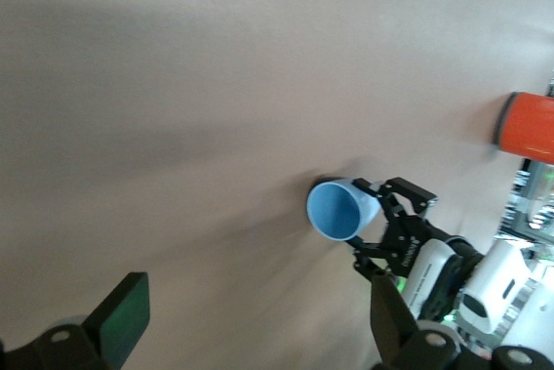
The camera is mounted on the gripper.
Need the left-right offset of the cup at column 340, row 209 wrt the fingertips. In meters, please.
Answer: Right: 0.089 m.
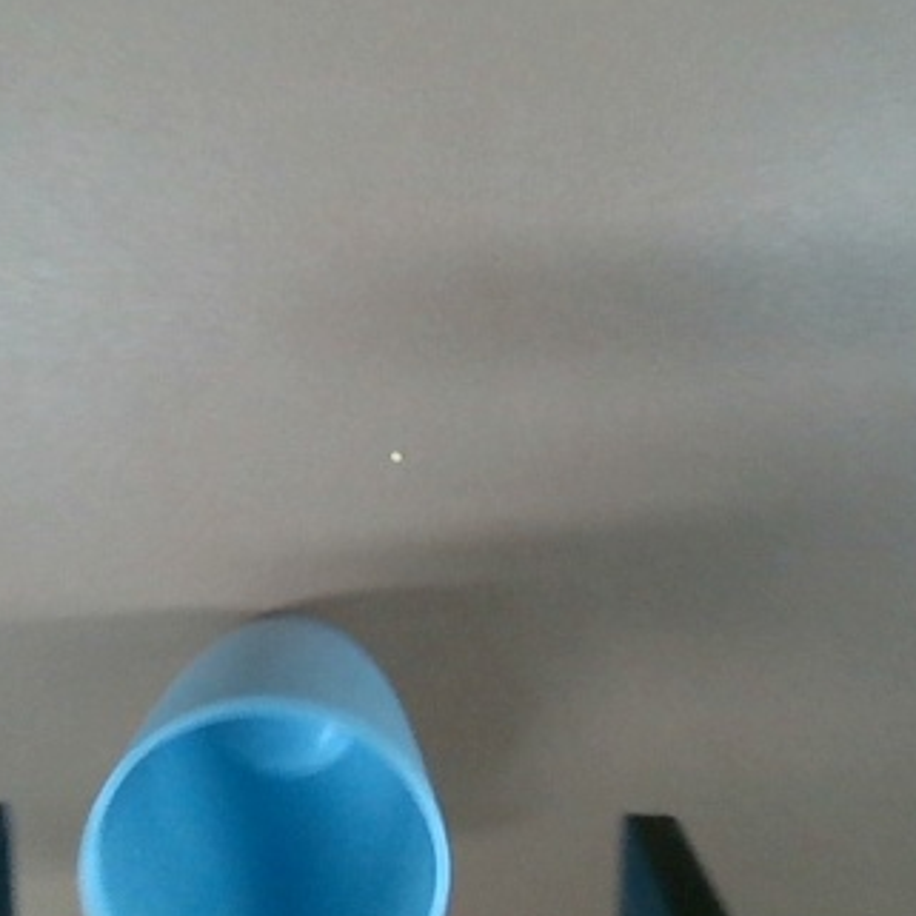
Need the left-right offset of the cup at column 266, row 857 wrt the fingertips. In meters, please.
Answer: Left: 0.023 m.
